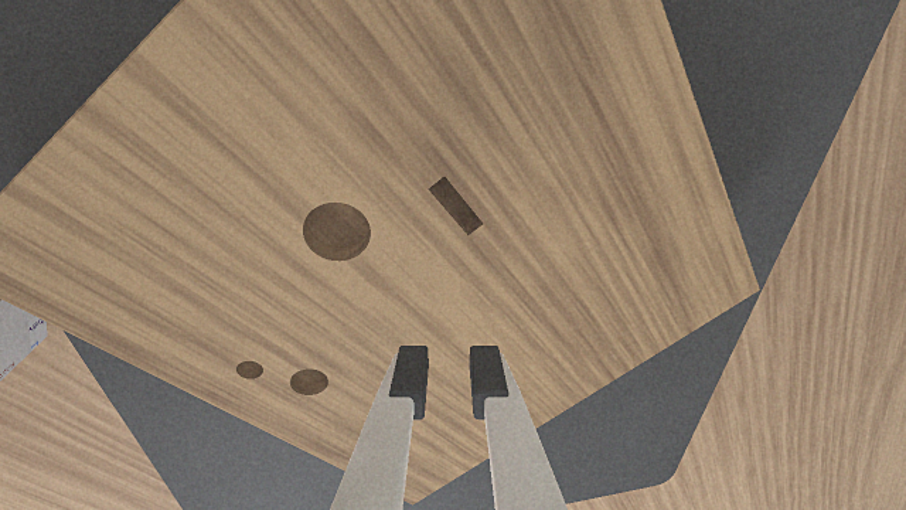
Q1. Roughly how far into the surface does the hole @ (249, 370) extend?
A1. 0.4 cm.

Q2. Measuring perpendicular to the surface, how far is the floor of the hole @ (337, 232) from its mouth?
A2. 0.8 cm.

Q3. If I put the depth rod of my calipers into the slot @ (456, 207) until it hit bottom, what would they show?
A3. 1.0 cm.

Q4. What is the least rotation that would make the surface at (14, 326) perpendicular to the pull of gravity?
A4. 90 degrees.

